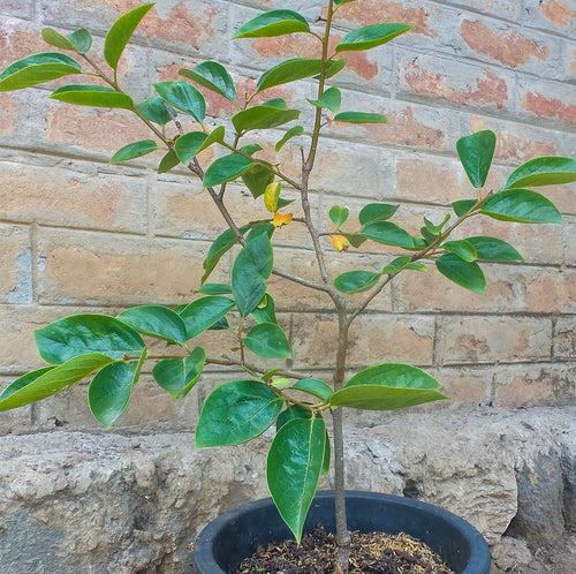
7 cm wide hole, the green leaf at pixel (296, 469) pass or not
yes

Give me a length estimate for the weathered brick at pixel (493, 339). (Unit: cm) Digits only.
20

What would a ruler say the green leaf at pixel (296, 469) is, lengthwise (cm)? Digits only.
13

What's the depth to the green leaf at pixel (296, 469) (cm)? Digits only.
106

